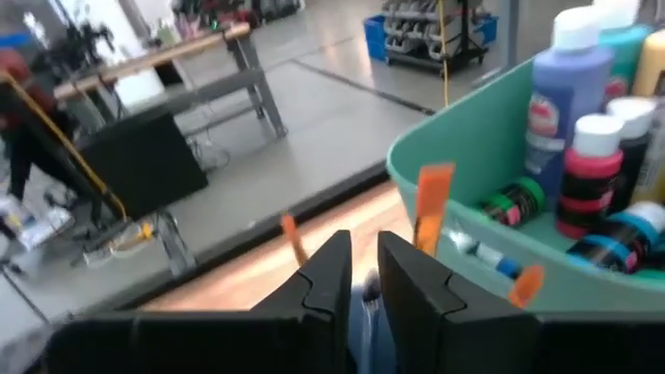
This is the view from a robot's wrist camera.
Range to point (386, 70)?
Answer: 3.34 metres
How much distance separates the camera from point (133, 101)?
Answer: 4.04 metres
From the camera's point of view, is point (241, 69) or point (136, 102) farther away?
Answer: point (136, 102)
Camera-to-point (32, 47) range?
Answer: 2.24 metres
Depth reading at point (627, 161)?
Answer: 0.25 metres
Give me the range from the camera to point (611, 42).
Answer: 0.25 metres
